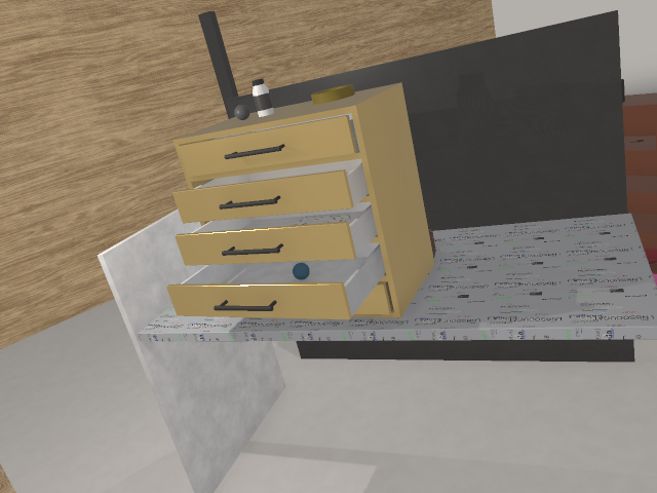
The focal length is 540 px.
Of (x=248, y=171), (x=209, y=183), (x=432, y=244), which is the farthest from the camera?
(x=432, y=244)

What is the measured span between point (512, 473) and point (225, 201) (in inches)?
45.78

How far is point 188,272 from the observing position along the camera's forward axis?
1795 mm

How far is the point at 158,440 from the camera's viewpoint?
2.17 meters

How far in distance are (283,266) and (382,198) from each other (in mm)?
380

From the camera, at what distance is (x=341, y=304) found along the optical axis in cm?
109.0

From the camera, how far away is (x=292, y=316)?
3.811 ft

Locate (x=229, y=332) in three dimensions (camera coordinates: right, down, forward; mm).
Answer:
(-263, 228, 1436)

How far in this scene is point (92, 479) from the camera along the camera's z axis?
2043mm

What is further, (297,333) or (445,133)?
(445,133)

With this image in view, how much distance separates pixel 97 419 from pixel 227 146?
172.2cm

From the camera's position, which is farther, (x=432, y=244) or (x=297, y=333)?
(x=432, y=244)

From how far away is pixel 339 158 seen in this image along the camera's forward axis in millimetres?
1187

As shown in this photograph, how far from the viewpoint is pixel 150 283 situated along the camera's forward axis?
5.353ft

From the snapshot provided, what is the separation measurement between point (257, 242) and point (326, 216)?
0.877ft

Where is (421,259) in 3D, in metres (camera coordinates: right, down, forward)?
(0.247, 0.034, 1.437)

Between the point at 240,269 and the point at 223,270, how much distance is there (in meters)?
0.07

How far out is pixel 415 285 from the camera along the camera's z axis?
54.58 inches

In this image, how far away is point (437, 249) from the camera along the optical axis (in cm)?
162.9

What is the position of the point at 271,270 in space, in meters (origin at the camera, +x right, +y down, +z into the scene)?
(-0.154, 0.065, 1.458)

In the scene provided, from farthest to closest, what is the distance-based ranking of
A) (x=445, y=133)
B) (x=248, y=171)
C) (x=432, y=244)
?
(x=445, y=133), (x=432, y=244), (x=248, y=171)

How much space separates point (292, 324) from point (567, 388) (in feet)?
3.61

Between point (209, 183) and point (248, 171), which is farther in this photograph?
point (209, 183)
